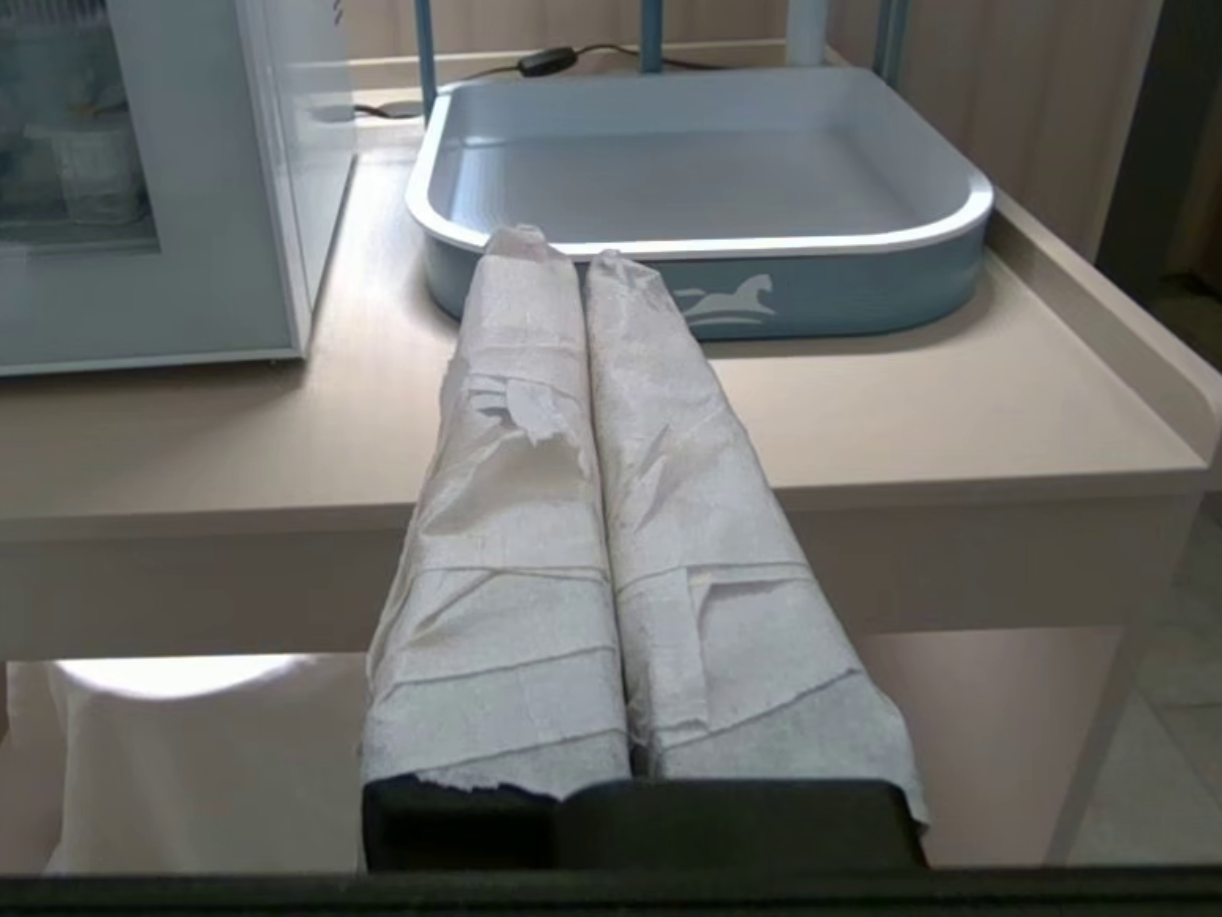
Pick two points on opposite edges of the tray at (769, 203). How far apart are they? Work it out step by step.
Real size ≈ 32.9 cm
Endpoints: (413, 218), (992, 194)
Apparent size = √((992 - 413)² + (218 - 194)²) = 579 px
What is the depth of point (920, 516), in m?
0.469
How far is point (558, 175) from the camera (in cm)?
77.4
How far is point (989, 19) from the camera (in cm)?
102.2
